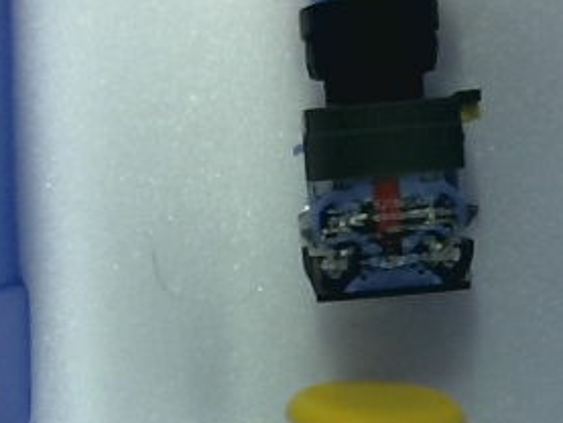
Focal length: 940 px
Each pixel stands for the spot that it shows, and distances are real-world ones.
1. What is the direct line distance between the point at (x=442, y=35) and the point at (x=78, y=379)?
The distance is about 11.7 cm.
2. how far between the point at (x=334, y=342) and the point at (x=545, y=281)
About 5.2 cm, straight-line.
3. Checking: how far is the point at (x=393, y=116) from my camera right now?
About 19.0 cm from the camera.
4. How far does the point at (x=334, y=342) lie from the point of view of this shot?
Somewhere near 22.1 cm.
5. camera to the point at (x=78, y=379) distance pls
I'd estimate 22.3 cm.
